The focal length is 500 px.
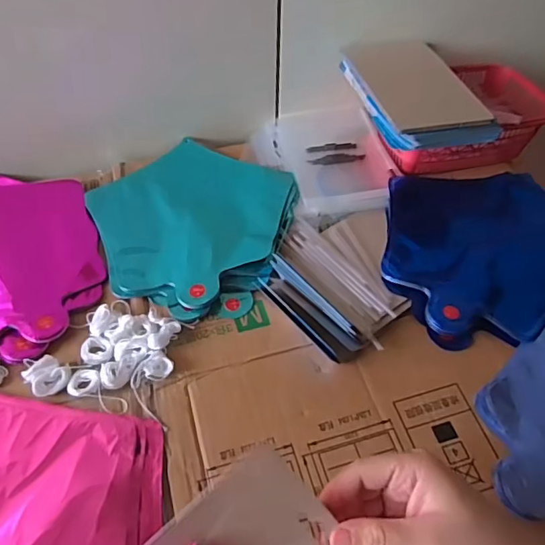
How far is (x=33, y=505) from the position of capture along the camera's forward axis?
385 mm

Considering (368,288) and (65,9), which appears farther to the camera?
(65,9)

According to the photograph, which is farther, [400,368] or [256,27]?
[256,27]

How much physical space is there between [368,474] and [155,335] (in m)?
0.255

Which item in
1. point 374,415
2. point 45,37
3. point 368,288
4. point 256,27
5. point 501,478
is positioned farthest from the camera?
point 256,27

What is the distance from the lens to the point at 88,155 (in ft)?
2.167

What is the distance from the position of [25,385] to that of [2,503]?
0.104 m

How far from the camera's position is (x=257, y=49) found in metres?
0.676

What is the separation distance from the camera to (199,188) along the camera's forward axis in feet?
2.039

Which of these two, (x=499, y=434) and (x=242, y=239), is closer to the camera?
(x=499, y=434)

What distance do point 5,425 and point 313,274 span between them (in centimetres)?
31.2

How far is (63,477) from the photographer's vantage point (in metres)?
0.398

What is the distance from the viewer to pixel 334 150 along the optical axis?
0.675 m

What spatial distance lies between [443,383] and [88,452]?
31.9 centimetres

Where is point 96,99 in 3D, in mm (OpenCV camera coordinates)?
(-222, -219, 639)

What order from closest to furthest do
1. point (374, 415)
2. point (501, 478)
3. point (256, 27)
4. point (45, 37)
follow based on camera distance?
point (501, 478) → point (374, 415) → point (45, 37) → point (256, 27)

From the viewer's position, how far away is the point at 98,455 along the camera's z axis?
0.409 meters

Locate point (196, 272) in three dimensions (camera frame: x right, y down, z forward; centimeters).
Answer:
(-7.9, 0.0, 52.4)

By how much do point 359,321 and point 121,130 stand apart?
0.406 meters

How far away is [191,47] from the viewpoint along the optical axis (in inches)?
26.05

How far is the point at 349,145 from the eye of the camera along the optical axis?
26.70 inches

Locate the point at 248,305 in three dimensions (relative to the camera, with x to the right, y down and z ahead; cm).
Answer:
(-2.5, 3.3, 51.9)

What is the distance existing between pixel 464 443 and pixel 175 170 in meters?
0.453
